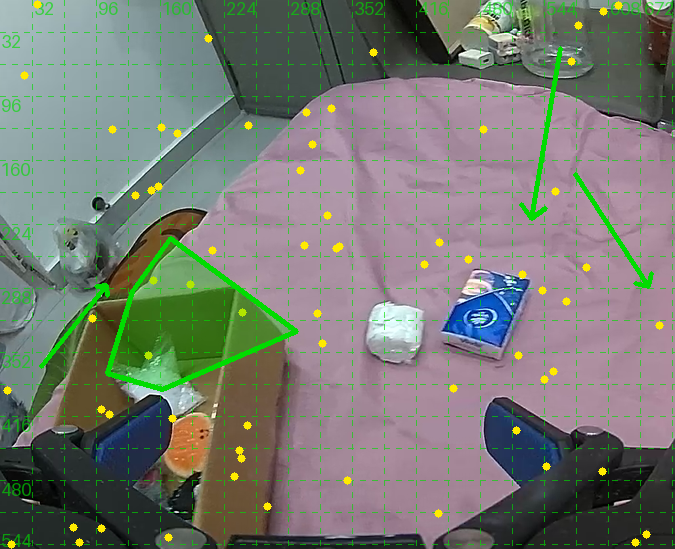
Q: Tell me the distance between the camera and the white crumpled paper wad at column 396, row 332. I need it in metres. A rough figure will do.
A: 0.36
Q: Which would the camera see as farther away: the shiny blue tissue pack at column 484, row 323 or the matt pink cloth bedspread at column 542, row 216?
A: matt pink cloth bedspread
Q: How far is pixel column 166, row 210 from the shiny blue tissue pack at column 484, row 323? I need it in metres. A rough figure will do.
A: 1.25
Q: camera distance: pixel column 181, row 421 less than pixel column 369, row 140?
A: yep
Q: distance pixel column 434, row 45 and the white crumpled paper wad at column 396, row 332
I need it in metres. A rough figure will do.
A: 0.57
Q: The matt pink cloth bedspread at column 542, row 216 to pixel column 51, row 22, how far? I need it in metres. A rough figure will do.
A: 1.31
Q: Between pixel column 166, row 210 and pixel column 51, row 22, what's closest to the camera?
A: pixel column 51, row 22
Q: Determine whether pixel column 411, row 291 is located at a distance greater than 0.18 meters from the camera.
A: yep
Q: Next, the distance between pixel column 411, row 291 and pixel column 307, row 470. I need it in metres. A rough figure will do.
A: 0.17
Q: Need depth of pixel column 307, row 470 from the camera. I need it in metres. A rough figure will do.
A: 0.34
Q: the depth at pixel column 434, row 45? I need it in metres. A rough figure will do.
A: 0.73
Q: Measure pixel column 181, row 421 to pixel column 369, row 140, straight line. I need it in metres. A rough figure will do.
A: 0.37
